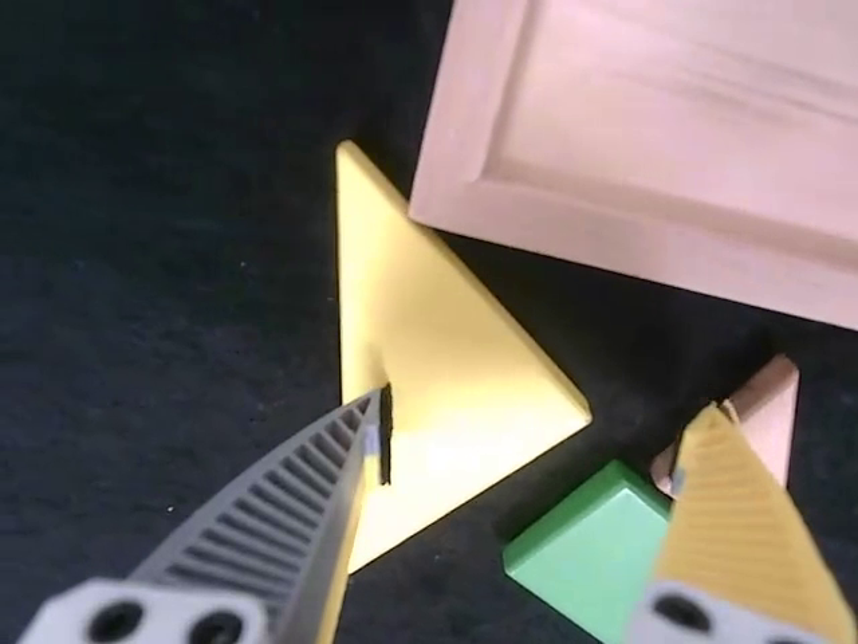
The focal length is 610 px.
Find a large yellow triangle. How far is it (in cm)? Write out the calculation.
Location: (441, 362)
Edges: (341, 357), (542, 350)
Apparent span = √((542 − 341)² + (357 − 350)²) = 201 px
Actual span ≈ 4.1 cm
Depth = focal length × actual span / apparent span = 610 × 4.1 / 201 = 12.4 cm
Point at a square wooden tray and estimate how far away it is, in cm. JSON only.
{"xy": [645, 173], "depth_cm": 10.5}
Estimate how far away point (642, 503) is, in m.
0.130
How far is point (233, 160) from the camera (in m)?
0.110
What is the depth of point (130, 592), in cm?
7.3
